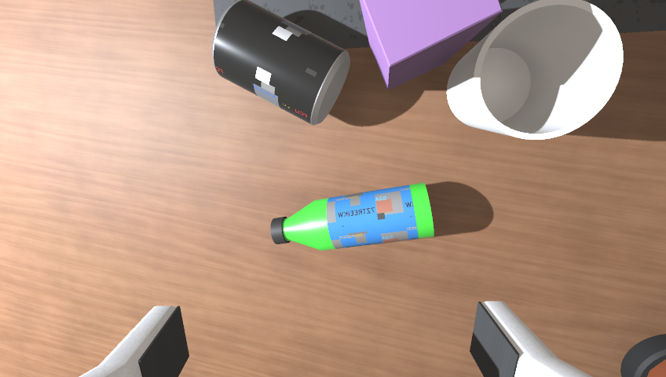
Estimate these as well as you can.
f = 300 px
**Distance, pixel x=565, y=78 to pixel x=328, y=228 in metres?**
~0.23 m

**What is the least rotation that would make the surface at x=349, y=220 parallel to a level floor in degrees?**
~19 degrees

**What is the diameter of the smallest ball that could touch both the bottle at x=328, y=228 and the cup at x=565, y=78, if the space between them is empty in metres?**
~0.07 m

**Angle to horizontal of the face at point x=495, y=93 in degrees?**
~0 degrees

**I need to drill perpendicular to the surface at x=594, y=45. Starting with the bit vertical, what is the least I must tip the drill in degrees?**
~88 degrees

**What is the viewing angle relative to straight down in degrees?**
~17 degrees

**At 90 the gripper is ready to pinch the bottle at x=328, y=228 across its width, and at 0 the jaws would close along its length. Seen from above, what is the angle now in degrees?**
~12 degrees

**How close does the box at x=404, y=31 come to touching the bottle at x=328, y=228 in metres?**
~0.10 m

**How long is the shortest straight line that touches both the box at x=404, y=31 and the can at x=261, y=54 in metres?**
~0.02 m

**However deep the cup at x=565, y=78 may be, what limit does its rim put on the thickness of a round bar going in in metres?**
~0.08 m

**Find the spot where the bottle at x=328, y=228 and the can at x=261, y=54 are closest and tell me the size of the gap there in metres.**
~0.08 m

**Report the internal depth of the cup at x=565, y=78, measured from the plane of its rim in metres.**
~0.10 m

